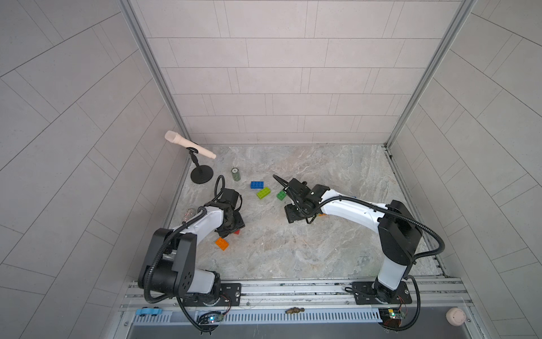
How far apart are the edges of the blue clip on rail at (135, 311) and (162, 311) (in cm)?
8.0
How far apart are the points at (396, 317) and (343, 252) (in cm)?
25.1
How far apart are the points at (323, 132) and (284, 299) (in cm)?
83.7
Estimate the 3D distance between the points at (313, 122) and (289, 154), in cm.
21.7
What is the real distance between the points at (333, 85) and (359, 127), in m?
0.313
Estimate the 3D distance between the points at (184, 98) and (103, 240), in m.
0.671
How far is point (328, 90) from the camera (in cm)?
99.0
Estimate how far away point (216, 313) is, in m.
0.706
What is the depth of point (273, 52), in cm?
86.2
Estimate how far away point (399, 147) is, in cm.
114.9
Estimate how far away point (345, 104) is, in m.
1.044
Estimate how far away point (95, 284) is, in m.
0.614
